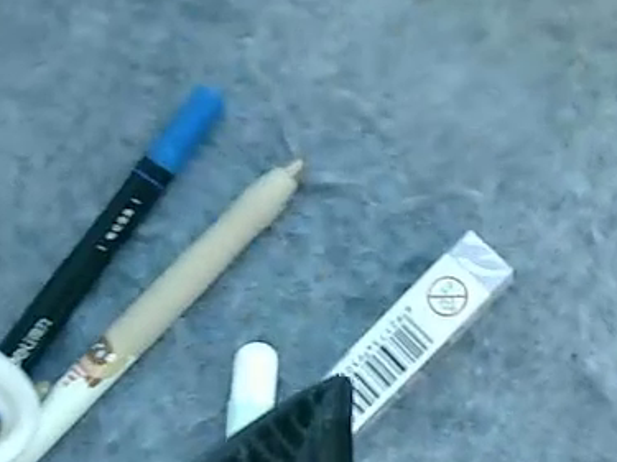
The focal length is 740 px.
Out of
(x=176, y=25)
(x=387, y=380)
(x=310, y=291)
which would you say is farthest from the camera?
(x=176, y=25)

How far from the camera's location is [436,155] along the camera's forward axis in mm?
204

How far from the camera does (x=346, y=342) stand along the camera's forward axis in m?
0.20

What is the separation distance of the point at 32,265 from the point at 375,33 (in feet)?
0.38

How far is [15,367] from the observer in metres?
0.20

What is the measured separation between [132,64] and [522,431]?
0.15 meters

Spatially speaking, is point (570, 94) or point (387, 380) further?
point (570, 94)

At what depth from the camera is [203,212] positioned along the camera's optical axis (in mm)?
212

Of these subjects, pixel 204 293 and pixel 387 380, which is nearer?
pixel 387 380

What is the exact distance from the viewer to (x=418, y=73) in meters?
0.21

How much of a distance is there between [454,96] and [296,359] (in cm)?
8.5

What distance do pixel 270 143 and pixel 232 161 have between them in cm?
1.2

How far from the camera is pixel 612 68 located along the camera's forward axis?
0.20 metres

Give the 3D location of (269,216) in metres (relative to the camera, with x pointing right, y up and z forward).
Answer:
(-0.010, 0.004, 0.203)

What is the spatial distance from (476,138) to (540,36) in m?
0.04

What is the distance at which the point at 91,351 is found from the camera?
199 mm

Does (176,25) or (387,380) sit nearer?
(387,380)

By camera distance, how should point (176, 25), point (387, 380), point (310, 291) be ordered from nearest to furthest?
point (387, 380), point (310, 291), point (176, 25)

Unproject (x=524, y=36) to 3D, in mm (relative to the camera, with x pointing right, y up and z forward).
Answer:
(61, 56, 208)

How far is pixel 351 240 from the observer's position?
0.20 m

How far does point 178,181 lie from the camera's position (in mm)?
216

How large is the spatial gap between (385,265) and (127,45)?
0.336 feet

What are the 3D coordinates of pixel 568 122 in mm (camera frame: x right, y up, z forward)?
(72, 30, 199)
